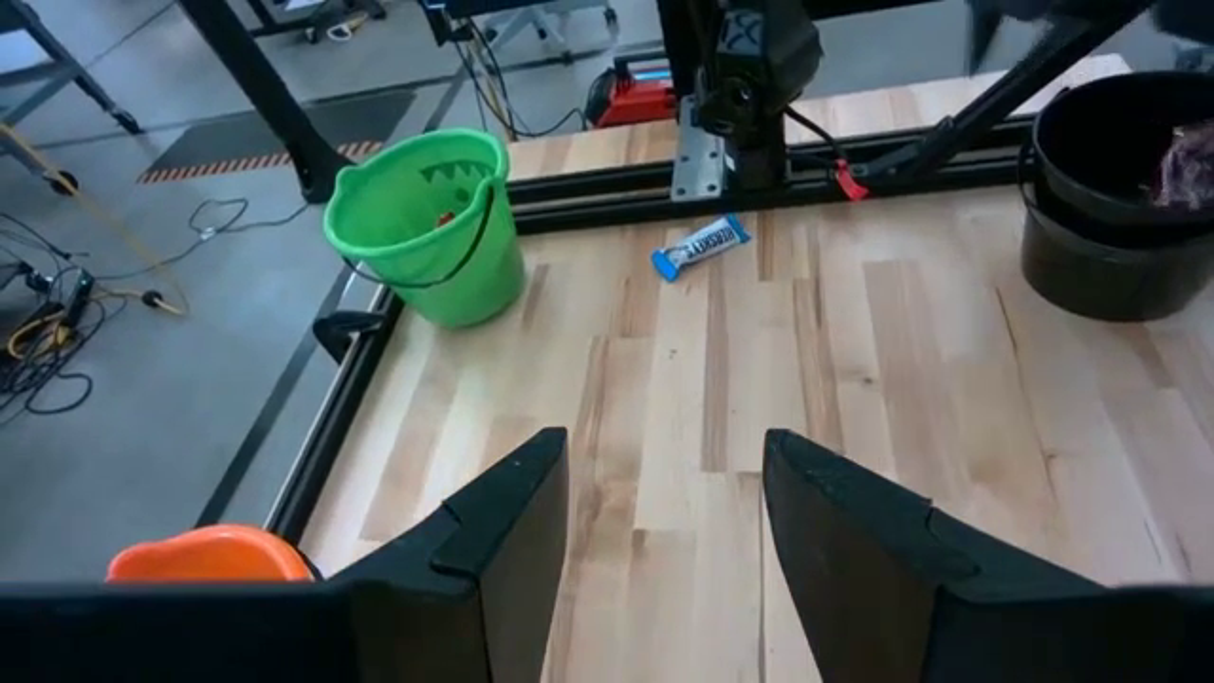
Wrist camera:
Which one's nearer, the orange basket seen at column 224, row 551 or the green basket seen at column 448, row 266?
the orange basket
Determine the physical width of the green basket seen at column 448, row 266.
around 14.8 cm
